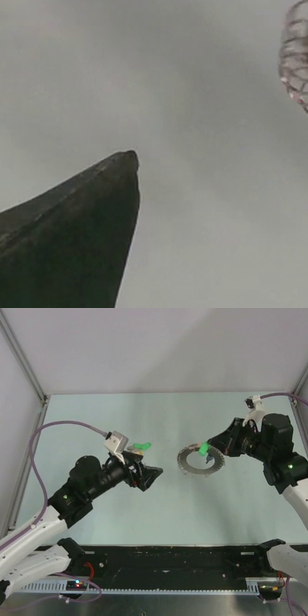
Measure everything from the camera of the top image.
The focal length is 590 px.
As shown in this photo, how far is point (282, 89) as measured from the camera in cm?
46.4

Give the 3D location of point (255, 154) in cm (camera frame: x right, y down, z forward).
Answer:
(7.4, 0.0, 43.5)

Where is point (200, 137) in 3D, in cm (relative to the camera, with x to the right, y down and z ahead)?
(3.4, -1.2, 43.7)

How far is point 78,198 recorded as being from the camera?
120mm

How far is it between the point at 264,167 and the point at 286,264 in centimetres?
7.3

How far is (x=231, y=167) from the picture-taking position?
0.43m

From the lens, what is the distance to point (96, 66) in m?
0.45

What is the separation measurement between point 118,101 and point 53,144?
5.3cm

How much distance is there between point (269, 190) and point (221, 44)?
130 millimetres

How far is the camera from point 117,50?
1.516ft

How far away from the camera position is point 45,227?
0.11 metres

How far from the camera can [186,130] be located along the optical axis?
1.436ft

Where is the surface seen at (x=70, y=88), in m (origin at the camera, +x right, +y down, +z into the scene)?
(-0.056, -0.047, 0.443)

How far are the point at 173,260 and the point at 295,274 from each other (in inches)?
3.23

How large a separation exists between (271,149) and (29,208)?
34.0 cm

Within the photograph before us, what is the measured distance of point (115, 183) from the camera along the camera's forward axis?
0.453 feet

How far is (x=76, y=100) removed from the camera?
44.0cm
